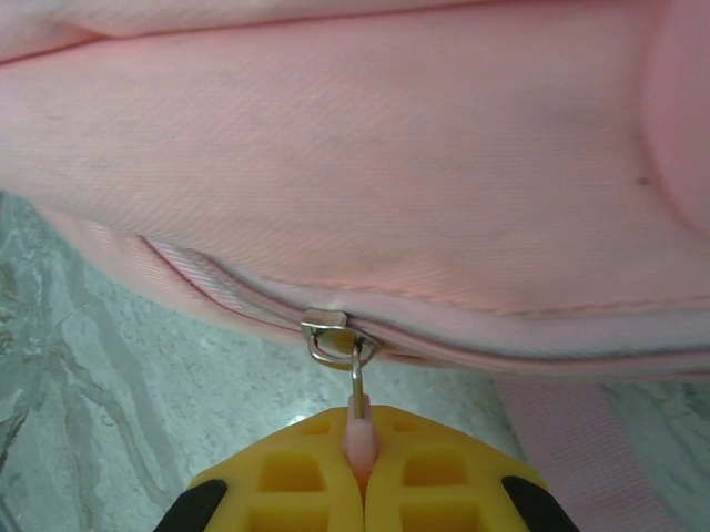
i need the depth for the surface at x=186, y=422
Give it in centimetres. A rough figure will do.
The camera is 18cm from the surface at x=186, y=422.
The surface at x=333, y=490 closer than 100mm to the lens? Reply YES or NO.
YES
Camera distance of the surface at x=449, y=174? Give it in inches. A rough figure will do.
Somewhere near 2in.
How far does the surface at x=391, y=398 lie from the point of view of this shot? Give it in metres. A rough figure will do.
Depth: 0.15m.
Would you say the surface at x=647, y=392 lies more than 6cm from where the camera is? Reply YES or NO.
YES
